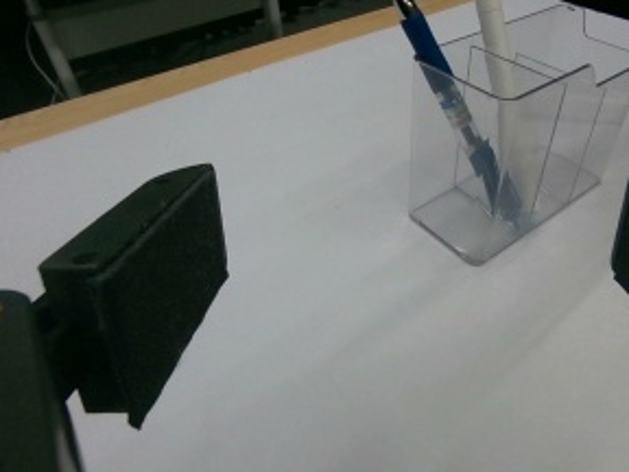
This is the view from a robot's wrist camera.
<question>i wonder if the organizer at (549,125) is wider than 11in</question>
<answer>No</answer>
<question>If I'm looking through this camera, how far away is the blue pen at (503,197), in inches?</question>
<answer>Approximately 9.3in</answer>
